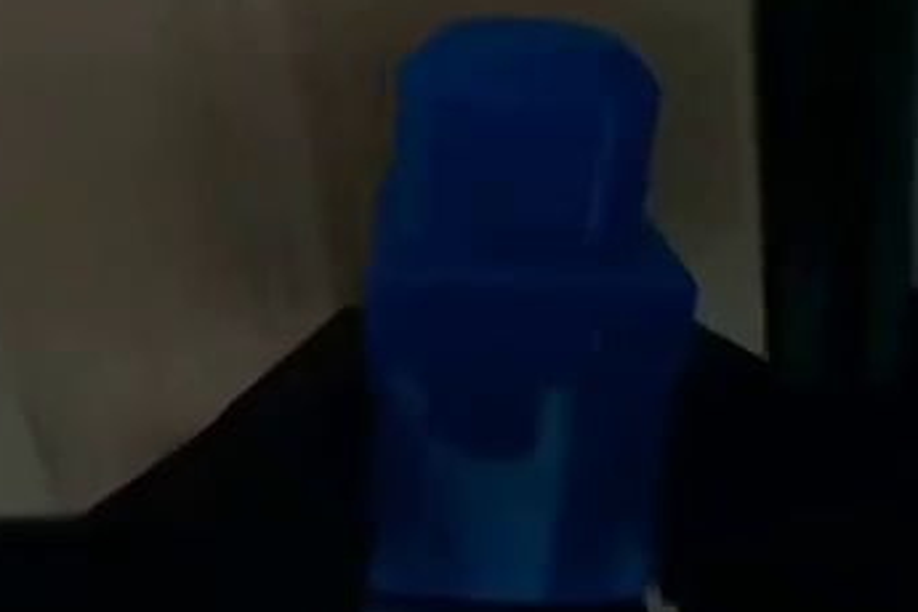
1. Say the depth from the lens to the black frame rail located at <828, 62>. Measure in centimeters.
I'd estimate 11.0 cm.
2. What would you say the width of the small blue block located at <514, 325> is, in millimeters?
31 mm, roughly.
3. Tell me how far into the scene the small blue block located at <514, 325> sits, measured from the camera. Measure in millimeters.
Estimated at 81 mm.
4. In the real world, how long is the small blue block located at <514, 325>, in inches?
close to 2.4 in
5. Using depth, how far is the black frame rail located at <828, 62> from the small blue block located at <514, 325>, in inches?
About 2.3 in, straight-line.
